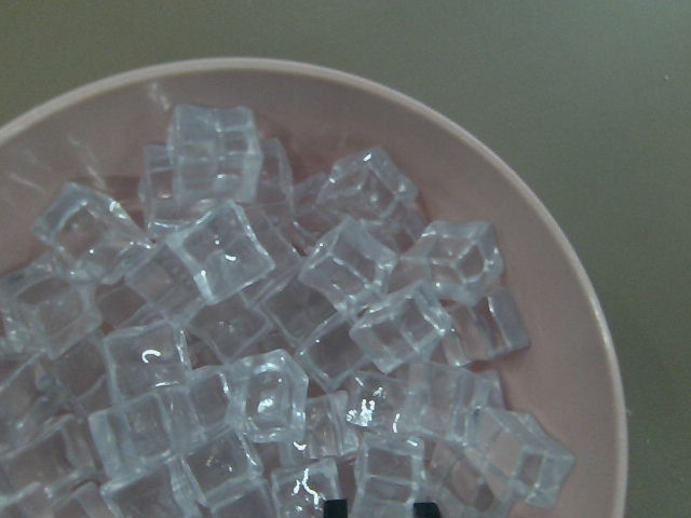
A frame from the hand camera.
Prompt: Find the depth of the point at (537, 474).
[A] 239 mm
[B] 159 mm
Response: [B] 159 mm

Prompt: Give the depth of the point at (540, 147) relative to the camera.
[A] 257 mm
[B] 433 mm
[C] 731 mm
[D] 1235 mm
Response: [A] 257 mm

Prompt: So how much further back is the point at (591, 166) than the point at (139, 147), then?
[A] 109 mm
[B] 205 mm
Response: [A] 109 mm

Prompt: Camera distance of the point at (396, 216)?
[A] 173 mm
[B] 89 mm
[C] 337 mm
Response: [A] 173 mm

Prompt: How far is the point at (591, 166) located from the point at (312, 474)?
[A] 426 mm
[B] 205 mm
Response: [B] 205 mm

